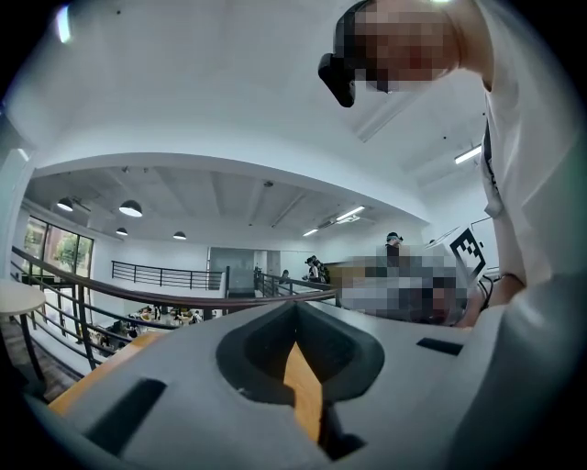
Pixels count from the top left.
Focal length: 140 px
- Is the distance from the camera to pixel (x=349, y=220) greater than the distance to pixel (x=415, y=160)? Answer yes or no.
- yes
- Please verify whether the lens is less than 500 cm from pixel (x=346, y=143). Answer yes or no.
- yes
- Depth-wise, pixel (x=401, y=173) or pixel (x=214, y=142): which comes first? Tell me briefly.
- Pixel (x=214, y=142) is nearer.
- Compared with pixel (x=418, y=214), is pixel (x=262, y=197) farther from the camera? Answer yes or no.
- yes
